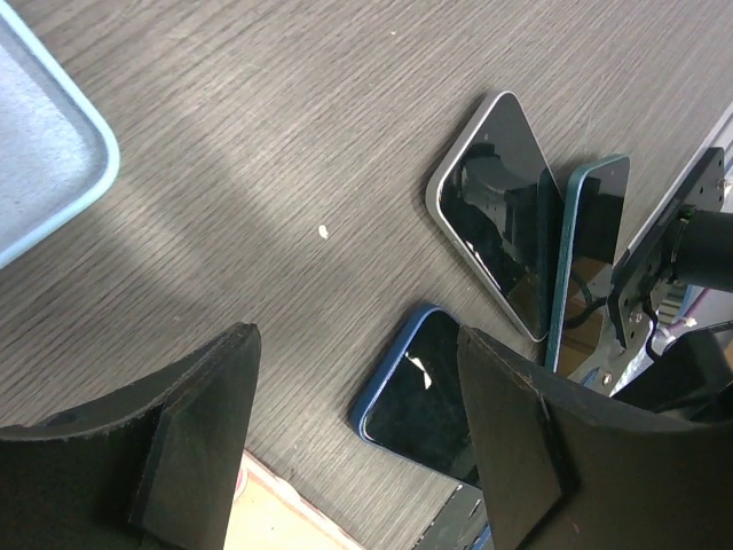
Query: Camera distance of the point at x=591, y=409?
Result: about 7.7 centimeters
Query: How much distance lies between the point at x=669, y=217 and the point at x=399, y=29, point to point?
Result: about 30.7 centimeters
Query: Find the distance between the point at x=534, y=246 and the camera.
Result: about 25.2 centimeters
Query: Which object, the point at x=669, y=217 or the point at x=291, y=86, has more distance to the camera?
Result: the point at x=669, y=217
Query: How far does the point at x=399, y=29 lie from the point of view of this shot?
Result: about 17.5 centimeters
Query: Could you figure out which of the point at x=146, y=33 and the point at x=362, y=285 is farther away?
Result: the point at x=362, y=285
